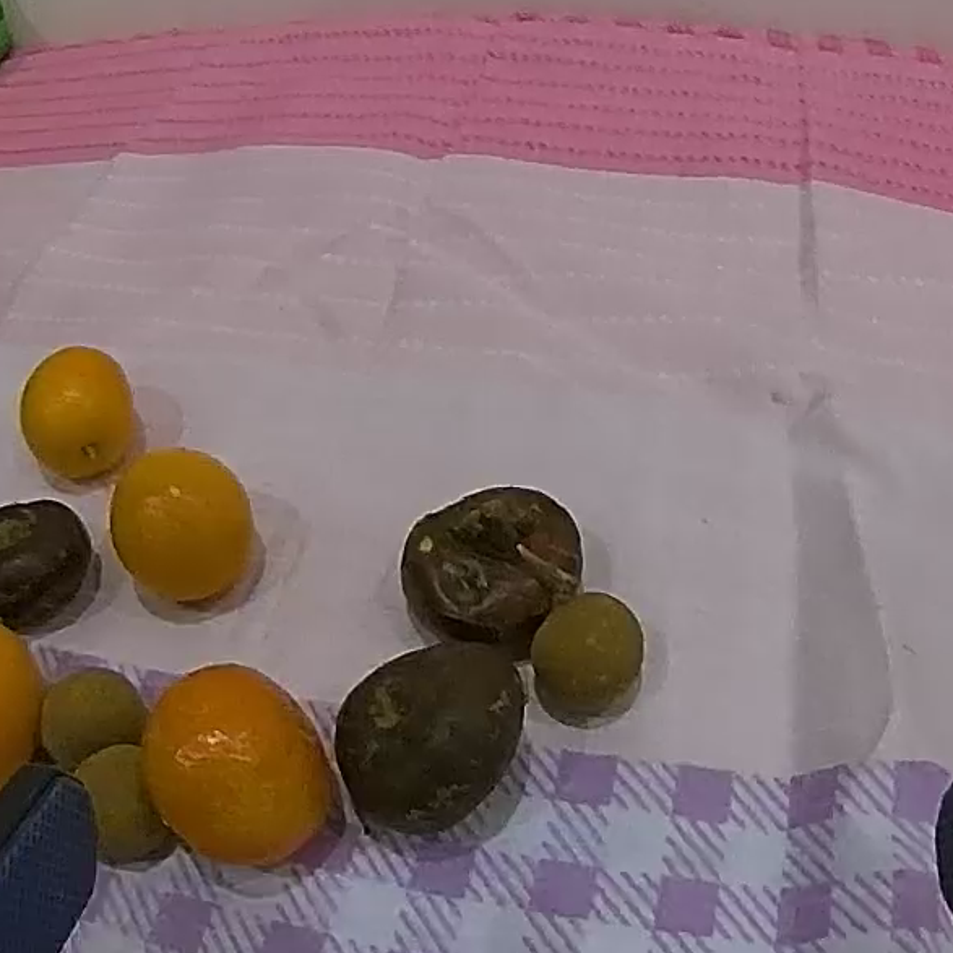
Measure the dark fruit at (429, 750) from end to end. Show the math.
True size ≈ 3.9 cm
Edge pixels: (429, 646), (429, 835)
Size in the image = 835 − 646 = 189 px
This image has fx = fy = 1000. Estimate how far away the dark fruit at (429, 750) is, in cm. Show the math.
Distance = focal length × true size / size in the image = 1000 × 3.9 / 189 = 20.6 cm
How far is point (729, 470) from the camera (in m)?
0.268
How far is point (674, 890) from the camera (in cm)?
19.3
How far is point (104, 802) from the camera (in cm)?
19.0
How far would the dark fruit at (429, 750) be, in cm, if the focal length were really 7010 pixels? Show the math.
Distance = focal length × true size / size in the image = 7010 × 3.9 / 189 = 144.7 cm
